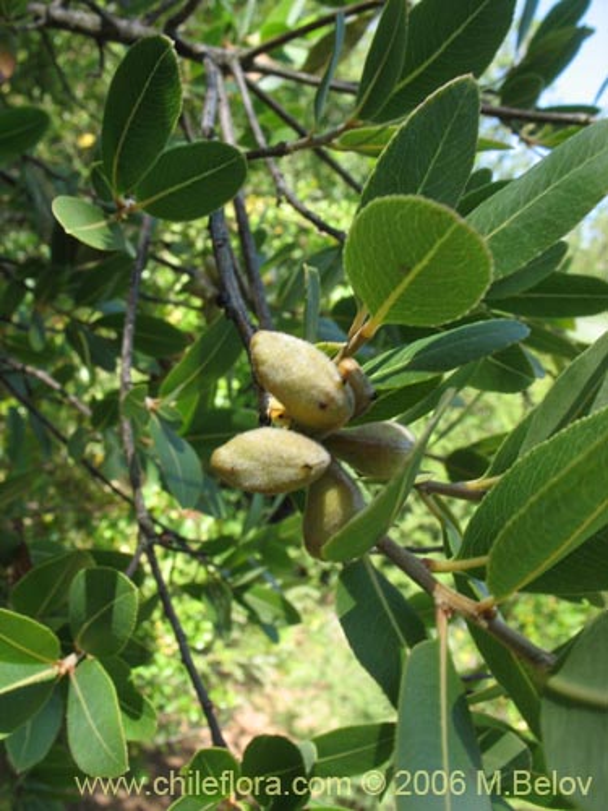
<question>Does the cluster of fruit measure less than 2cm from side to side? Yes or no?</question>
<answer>no</answer>
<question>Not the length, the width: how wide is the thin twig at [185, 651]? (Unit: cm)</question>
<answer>0.3</answer>
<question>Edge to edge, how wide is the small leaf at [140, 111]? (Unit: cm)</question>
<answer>2.0</answer>
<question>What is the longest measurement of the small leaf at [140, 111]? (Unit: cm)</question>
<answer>4.6</answer>
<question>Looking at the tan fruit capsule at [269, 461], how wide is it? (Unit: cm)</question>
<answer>1.5</answer>
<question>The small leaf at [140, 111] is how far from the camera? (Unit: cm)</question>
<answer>34.6</answer>
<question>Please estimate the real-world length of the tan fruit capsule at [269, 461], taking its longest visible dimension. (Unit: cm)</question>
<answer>2.7</answer>
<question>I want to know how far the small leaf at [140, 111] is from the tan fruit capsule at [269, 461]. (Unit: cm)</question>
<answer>12.7</answer>
